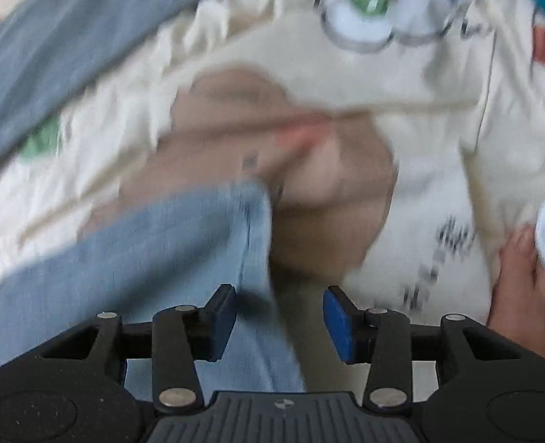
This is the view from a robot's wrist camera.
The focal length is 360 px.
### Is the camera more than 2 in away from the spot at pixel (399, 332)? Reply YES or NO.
YES

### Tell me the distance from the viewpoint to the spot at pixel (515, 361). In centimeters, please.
Depth: 5.9 cm.

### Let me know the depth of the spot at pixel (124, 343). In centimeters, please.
Estimated at 8.6 cm.

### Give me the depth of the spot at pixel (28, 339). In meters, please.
0.157 m or so.

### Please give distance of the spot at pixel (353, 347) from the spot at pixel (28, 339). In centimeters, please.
Straight line: 17.3 cm.

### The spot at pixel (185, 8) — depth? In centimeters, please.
I'd say 23.8 cm.

